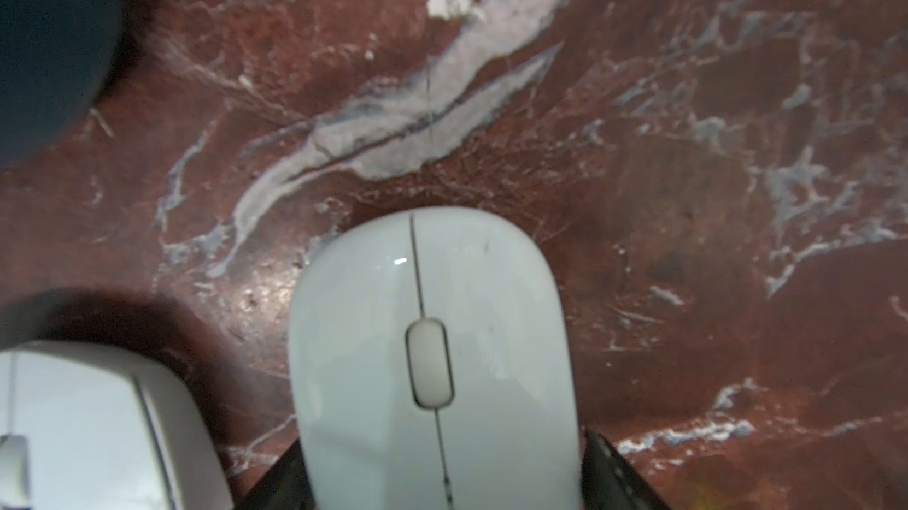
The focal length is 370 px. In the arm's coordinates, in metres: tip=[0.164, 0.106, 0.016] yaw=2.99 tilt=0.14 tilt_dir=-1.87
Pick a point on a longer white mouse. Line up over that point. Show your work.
Longer white mouse: pixel (63, 459)
Where the gripper would land: (452, 455)
Error right in the image ~ -0.084 m
Error up in the image ~ 0.011 m
Image right, in the arm's axes = (cos(yaw), sin(yaw)) = (cos(2.99), sin(2.99)) = (-0.989, 0.151)
Image up, in the arm's axes = (-sin(yaw), cos(yaw)) = (-0.151, -0.989)
Move = error right * image right + error up * image up = -0.084 * (-0.989, 0.151) + 0.011 * (-0.151, -0.989) = (0.081, -0.024) m
Goal = tip + move = (0.164, 0.106) + (0.081, -0.024) = (0.245, 0.082) m
Length of the move = sqrt(0.081**2 + (-0.024)**2) = 0.084 m
Already lined up (within 0.02 m)? 0.084 >= 0.02, so no
